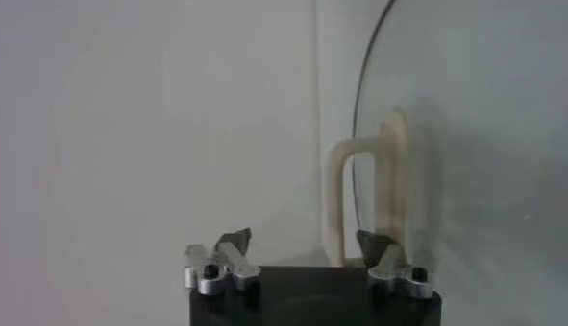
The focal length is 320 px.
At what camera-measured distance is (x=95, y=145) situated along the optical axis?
1.590 feet

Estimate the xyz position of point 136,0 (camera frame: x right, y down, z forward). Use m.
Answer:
(-0.199, -0.220, 0.428)

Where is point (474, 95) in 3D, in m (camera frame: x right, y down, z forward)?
(0.095, -0.034, 0.153)

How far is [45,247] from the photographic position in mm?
528

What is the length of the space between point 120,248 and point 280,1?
18.65 inches

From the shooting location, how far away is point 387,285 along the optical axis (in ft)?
0.475

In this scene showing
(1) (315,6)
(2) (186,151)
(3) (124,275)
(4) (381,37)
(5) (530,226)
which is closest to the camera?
(5) (530,226)

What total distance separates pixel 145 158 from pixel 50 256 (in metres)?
0.239

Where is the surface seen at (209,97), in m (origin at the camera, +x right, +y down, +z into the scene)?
(-0.113, -0.099, 0.479)

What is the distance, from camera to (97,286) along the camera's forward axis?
56.2 cm

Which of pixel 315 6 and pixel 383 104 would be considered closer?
pixel 383 104

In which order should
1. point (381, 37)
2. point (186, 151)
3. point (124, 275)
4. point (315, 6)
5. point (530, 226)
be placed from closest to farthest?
point (530, 226), point (381, 37), point (315, 6), point (186, 151), point (124, 275)

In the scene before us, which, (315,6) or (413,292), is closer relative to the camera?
(413,292)

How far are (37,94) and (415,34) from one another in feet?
1.645

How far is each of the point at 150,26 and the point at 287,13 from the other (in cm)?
19.3

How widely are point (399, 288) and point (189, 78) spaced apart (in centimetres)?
41.6

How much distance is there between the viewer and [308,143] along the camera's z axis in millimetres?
516

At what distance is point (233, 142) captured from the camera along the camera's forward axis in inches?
19.85

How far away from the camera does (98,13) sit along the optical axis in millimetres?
428

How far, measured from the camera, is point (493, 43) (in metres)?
0.138

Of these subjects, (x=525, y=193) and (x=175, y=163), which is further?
(x=175, y=163)

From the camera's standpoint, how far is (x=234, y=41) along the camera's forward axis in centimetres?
45.8

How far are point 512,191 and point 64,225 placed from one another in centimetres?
60.3
